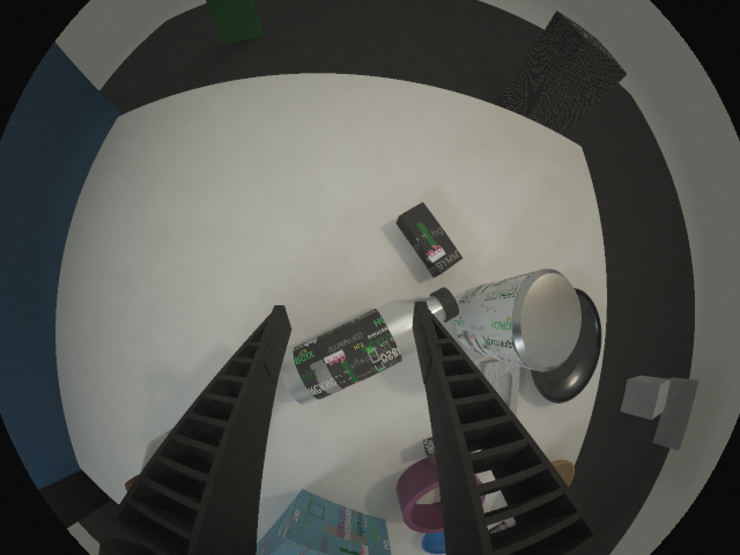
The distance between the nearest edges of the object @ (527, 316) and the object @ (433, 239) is 0.032 metres.
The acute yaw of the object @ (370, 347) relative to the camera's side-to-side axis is 27 degrees.
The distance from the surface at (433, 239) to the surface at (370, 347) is 0.118 metres.
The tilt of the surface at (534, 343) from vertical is 90 degrees.
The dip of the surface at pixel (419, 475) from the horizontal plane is 90 degrees.
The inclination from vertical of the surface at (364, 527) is 0 degrees.
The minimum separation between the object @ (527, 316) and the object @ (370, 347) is 0.007 metres.
